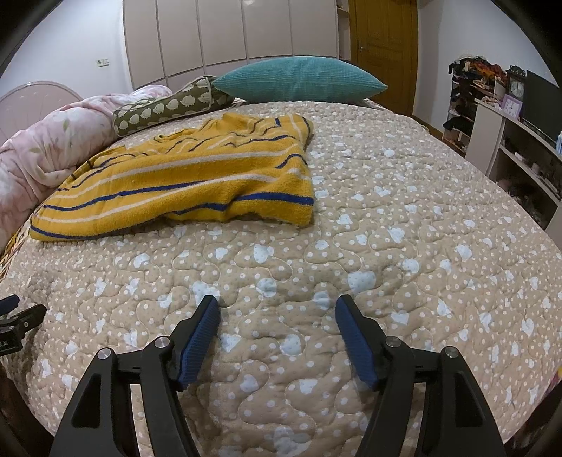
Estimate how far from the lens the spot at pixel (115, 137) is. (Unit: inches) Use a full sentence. The camera sees the spot at pixel (115, 137) at a depth of 21.7 in.
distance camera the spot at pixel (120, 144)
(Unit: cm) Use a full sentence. The depth of the spot at pixel (120, 144) is 47.5 cm.
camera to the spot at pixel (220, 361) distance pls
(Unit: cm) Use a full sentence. From the viewpoint of this photo, the spot at pixel (220, 361) is 9.5 cm away.
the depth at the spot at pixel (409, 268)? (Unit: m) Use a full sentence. The z-distance from the camera to the spot at pixel (409, 268) is 0.123 m.
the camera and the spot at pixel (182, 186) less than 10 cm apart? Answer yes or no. no
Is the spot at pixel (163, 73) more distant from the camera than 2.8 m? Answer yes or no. no
